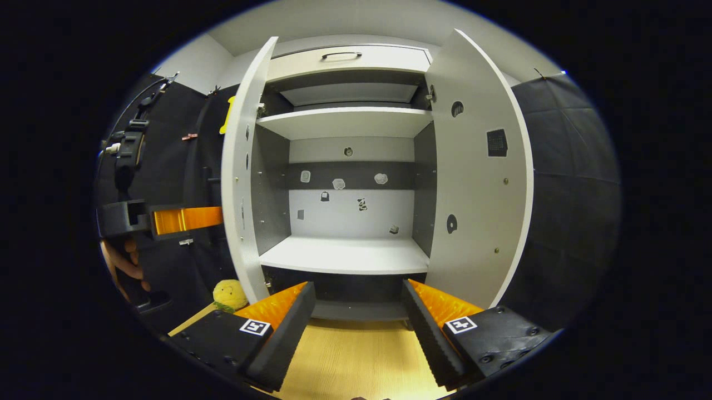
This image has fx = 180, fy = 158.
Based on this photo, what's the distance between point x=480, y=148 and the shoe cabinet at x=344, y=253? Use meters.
Roughly 0.465 metres
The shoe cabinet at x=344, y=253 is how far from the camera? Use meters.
Roughly 0.522 metres
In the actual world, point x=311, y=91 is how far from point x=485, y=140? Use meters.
Roughly 0.612 metres
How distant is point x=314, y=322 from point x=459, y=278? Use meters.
Roughly 0.530 metres
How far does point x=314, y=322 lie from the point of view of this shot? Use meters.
Roughly 0.494 metres
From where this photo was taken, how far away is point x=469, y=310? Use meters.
Roughly 0.077 metres
